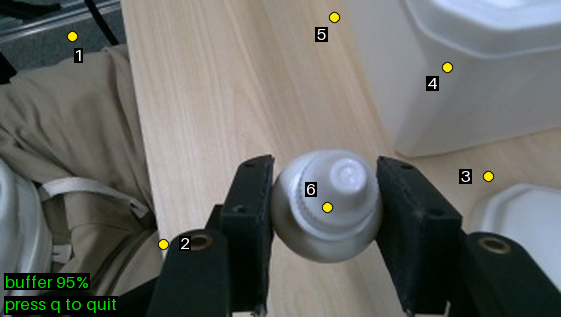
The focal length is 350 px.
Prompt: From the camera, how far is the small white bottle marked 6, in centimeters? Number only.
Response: 8.3

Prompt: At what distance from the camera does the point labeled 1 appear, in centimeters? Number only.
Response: 112.4

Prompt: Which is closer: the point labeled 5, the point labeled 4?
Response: point labeled 4

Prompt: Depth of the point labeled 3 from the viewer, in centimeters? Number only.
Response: 20.3

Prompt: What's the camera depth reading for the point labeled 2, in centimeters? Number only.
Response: 21.3

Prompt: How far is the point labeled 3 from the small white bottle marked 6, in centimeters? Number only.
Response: 16.4

